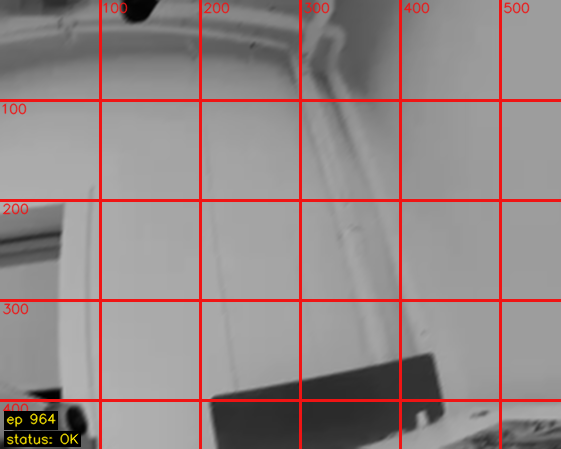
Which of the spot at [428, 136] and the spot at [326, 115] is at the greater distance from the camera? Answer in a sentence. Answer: The spot at [326, 115] is further away.
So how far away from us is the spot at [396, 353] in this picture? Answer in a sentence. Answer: It's about 1.07 m away.
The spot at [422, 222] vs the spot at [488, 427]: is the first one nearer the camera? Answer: no
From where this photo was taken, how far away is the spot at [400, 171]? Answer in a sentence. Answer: The depth is 1.58 m.
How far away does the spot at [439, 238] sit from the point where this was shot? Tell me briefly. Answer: 1.31 m.
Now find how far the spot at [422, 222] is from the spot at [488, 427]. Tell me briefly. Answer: Roughly 0.95 m.
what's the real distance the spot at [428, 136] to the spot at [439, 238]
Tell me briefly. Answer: approx 0.48 m
